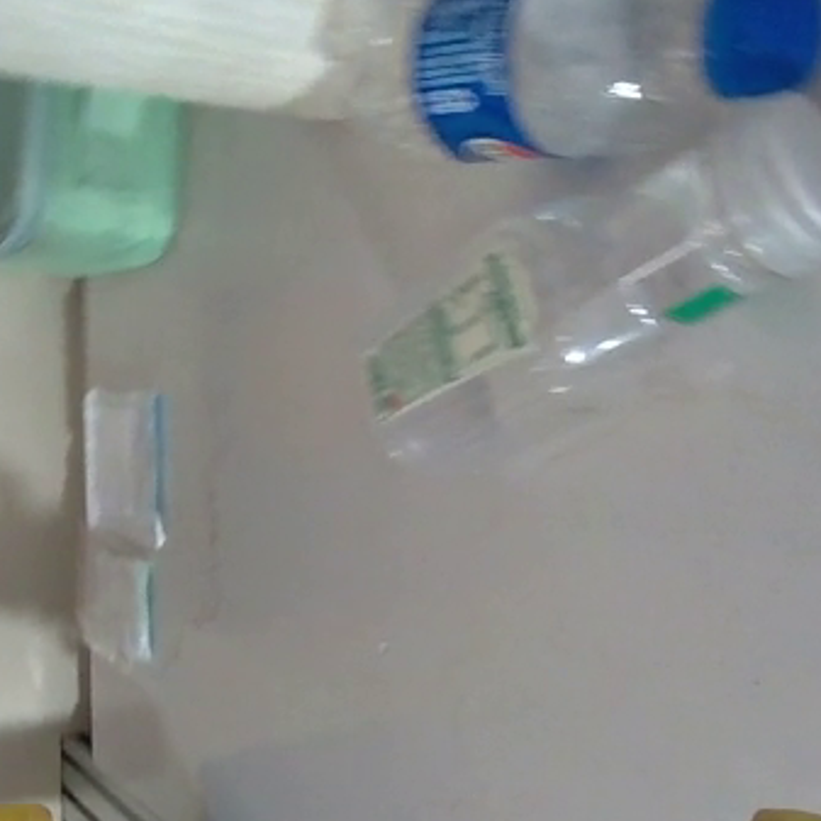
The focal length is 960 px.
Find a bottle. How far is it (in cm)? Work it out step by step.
Position in the image: (563, 298)
Opposite edges: (556, 204), (649, 344)
Apparent span = sqrt((649 - 556)**2 + (344 - 204)**2) = 168 px
Real span ~ 4.8 cm
Distance from the camera = focal length * real span / apparent span = 960 * 4.8 / 168 = 27.4 cm
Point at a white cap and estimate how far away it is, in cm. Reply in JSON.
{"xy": [790, 183], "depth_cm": 21.8}
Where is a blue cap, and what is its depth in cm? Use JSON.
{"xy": [768, 13], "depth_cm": 23.0}
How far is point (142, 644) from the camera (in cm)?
61.6
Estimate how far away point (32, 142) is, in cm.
49.9
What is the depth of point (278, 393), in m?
0.481
